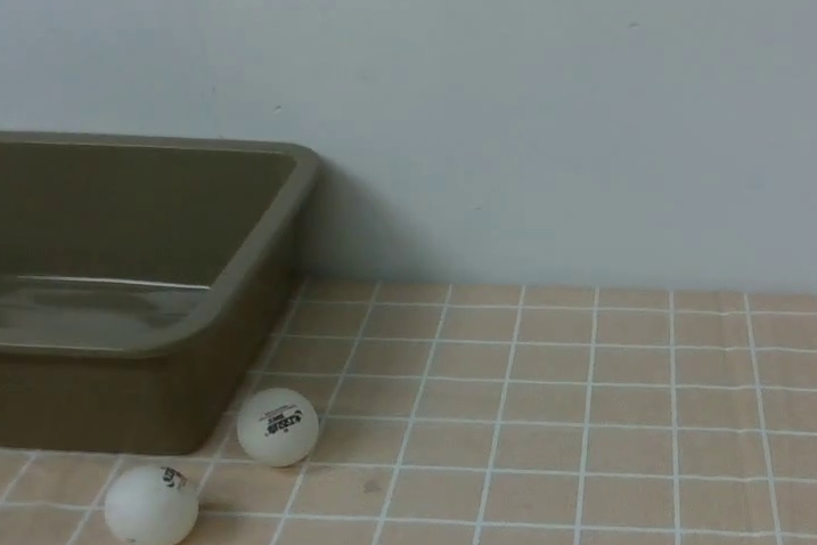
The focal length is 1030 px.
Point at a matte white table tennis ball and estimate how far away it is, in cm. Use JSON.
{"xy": [276, 415], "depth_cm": 51.1}
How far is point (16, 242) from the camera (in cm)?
66.8
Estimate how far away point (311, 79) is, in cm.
60.4
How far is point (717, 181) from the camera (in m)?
0.62
